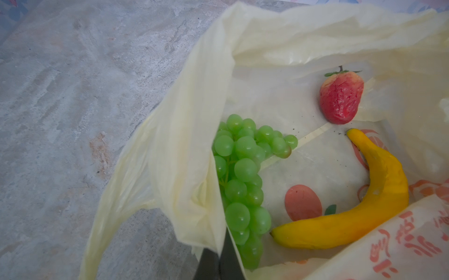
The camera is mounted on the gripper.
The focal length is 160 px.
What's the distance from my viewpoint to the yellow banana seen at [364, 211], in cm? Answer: 15.9 cm
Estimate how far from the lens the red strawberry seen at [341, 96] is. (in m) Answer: 0.216 m
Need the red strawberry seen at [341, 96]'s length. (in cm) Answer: 7.2 cm
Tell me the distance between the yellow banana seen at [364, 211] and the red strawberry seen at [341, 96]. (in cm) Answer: 13.8 cm
